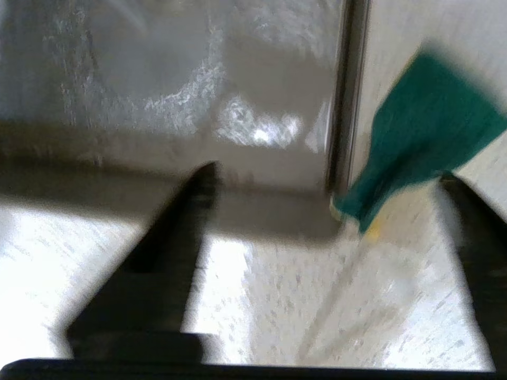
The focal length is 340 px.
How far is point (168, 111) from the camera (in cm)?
21.9
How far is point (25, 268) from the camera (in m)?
0.22
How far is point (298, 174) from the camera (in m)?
0.22
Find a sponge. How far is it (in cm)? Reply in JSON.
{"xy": [422, 132], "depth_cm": 19.1}
